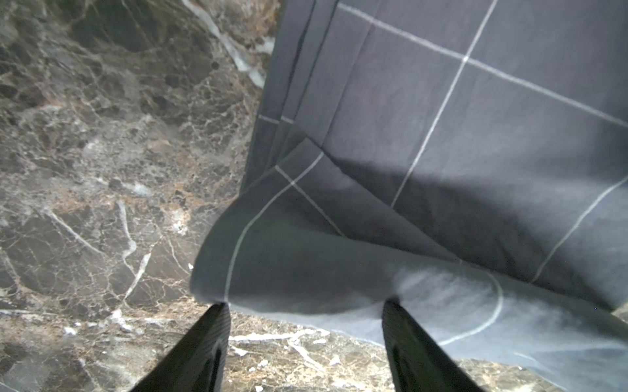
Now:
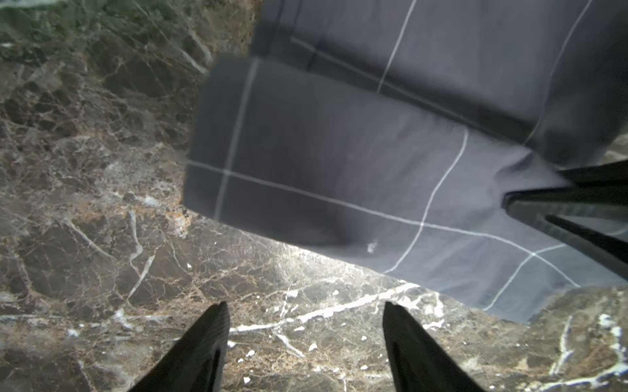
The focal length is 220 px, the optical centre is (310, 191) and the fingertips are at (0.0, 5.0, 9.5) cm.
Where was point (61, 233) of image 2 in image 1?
[43, 225]
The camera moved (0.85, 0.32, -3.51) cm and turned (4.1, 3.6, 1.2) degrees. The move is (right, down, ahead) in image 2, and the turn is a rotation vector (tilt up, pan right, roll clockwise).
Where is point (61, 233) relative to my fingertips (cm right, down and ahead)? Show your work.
In image 1: (43, 225)
Lens distortion: small
With the camera's turn undone = (43, 225) rotated by (-4.1, -3.6, -1.2) degrees = (2, 251)
Parallax in x = 2 - 61 = -59 px
Pixels from centre = 2 - 310 = -308 px
Depth = (focal length * move right - pixels from centre * move ahead) / parallax = (220 * 0.85 - (-308) * (-3.51)) / (-59) = (187 - 1081.08) / (-59) = -894.08 / (-59) = 15.2 cm
Right of the camera ~ -17.3 cm
Down from the camera ~ 2.7 cm
From the fingertips = (right, down, depth) - fingertips = (-17.3, 2.7, 15.2) - (0.0, 5.0, 9.5) = (-17.3, -2.3, 5.7) cm
Between the fingers? no
